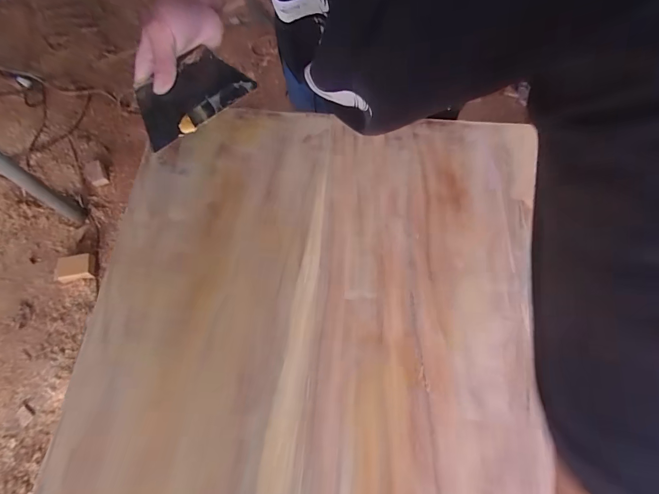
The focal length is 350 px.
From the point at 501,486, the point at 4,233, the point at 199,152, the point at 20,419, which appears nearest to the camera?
the point at 501,486

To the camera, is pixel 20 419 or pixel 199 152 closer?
pixel 199 152

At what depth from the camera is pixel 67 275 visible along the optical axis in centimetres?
119.5

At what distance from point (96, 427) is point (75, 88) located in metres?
1.79

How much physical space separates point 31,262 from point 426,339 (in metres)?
1.54

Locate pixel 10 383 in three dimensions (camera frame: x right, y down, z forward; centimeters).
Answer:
(-102.4, 43.9, 112.7)

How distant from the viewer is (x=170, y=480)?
0.32 metres

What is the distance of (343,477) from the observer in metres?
0.33

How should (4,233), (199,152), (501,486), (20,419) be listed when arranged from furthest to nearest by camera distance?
(4,233)
(20,419)
(199,152)
(501,486)

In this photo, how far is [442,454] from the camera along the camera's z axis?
1.084ft

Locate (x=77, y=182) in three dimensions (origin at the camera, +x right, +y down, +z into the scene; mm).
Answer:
(-1039, -268, 1449)

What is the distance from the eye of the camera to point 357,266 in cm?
40.6

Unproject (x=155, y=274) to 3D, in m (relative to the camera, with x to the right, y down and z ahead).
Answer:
(-0.199, 0.031, 0.400)

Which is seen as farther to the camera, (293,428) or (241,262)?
(241,262)

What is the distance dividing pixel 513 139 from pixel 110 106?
171.3 cm

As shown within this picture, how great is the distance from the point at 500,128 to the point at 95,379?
22.50 inches

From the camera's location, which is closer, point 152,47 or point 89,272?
point 152,47

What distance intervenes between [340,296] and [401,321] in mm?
72

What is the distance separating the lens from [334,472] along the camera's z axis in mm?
328

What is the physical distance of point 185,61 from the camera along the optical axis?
0.36 metres

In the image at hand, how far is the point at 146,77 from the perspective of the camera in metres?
0.36

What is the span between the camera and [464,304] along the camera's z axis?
390mm

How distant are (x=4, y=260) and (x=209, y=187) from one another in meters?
1.38
